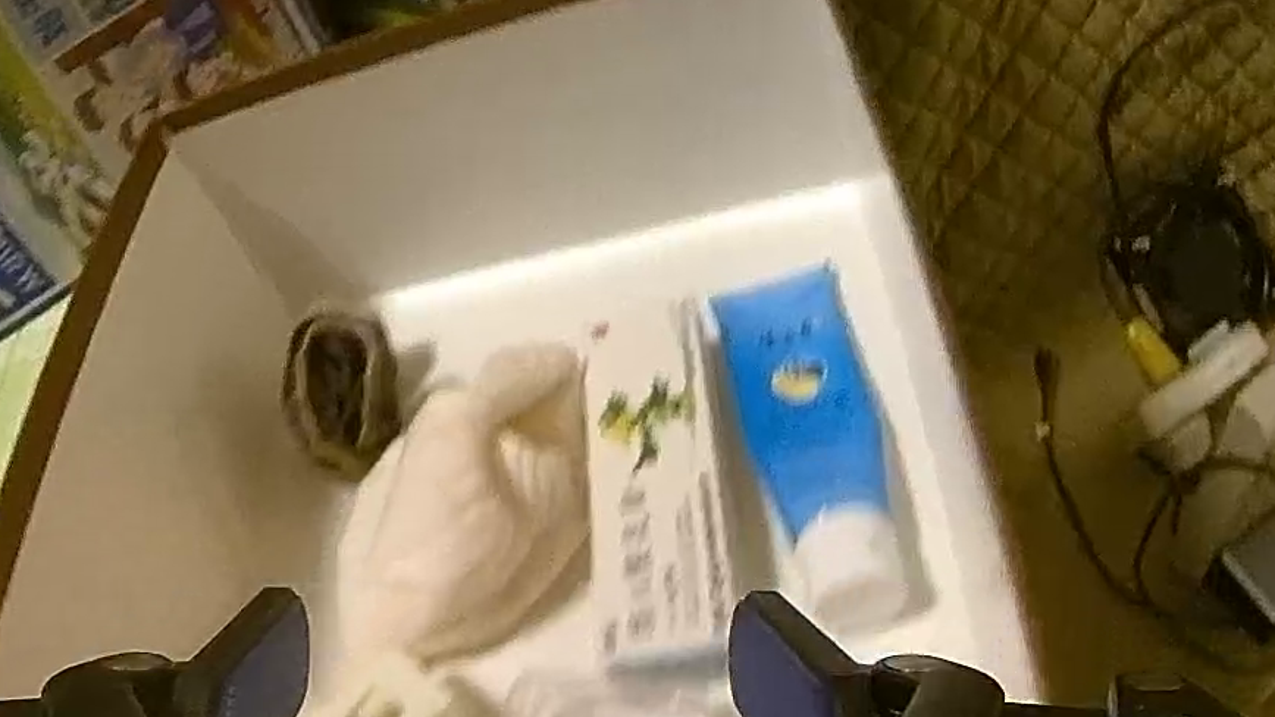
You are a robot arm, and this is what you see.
[INFO] the tube width: 40 mm
[INFO] the tube distance from lens: 343 mm
